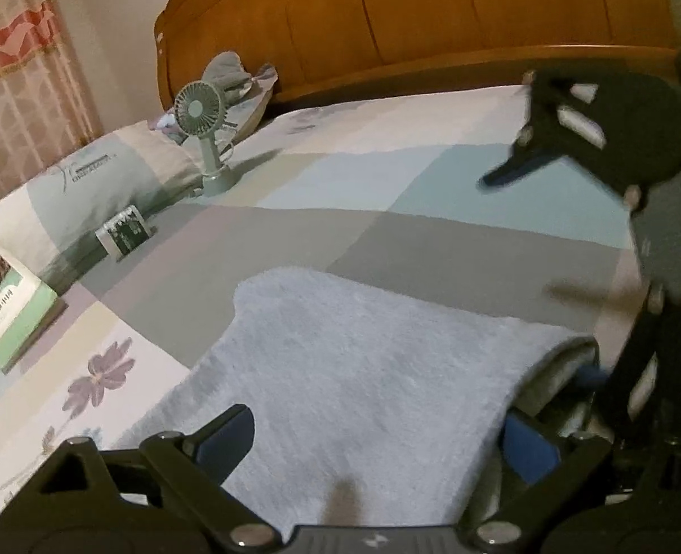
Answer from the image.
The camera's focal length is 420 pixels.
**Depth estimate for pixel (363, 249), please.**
39.1 centimetres

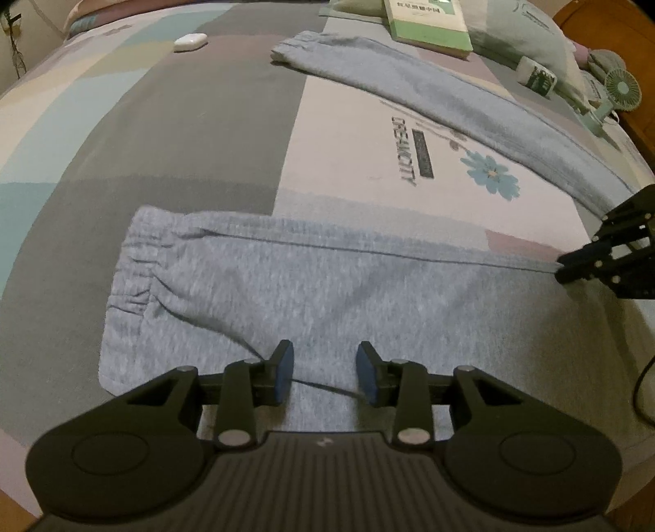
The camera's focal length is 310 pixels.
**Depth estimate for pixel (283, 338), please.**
16.6 centimetres

